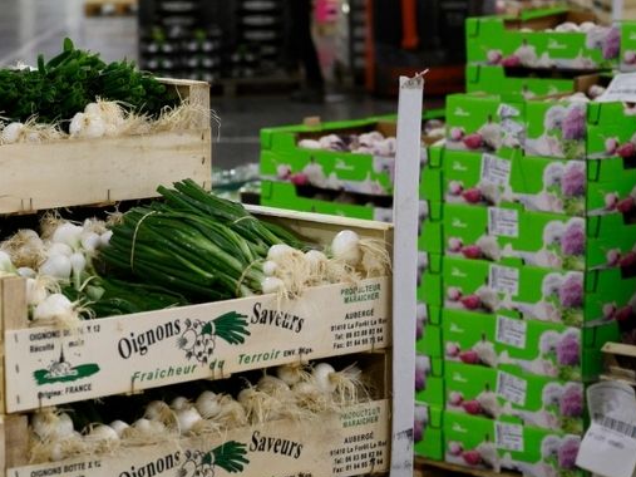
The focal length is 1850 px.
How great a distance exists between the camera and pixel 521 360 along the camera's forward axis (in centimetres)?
591

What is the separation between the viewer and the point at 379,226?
4.36 meters

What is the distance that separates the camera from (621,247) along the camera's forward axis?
5803mm

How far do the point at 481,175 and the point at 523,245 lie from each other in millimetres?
282

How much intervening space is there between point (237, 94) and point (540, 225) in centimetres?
1062

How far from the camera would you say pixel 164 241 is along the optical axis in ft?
13.7

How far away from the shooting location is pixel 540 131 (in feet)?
19.1

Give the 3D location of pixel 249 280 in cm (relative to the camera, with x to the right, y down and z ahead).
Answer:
(-15, 9, 412)

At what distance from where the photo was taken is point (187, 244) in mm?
4151

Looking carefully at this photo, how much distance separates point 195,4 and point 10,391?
1279 centimetres

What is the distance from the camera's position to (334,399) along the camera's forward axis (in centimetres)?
422

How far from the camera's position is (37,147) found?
4446mm

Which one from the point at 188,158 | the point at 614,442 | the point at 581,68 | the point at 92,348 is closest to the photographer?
the point at 92,348

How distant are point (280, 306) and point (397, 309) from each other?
0.92 feet

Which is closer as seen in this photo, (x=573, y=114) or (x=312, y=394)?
(x=312, y=394)

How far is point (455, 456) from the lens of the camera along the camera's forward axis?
613 centimetres

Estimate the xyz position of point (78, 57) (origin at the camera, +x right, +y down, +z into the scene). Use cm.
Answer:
(-63, -47, 481)

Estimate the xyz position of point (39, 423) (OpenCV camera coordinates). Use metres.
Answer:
(-0.56, 0.38, 3.74)

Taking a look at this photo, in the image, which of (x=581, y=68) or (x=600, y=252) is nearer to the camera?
(x=600, y=252)

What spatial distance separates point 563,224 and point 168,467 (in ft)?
7.14

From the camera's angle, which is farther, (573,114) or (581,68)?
(581,68)

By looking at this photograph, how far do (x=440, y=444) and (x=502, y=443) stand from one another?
0.86 feet

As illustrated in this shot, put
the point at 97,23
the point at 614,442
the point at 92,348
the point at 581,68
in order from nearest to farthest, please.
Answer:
1. the point at 92,348
2. the point at 614,442
3. the point at 581,68
4. the point at 97,23
